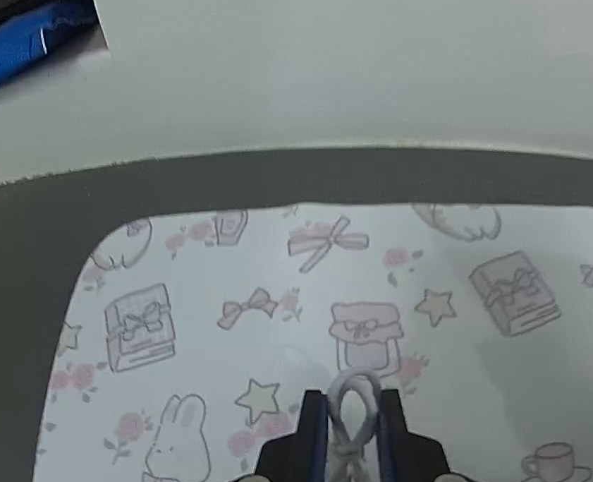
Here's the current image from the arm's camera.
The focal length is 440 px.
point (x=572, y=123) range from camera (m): 0.23
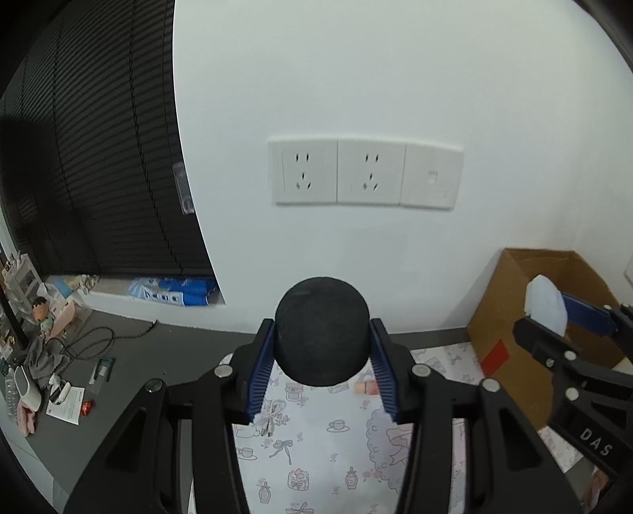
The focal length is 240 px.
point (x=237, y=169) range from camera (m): 0.28
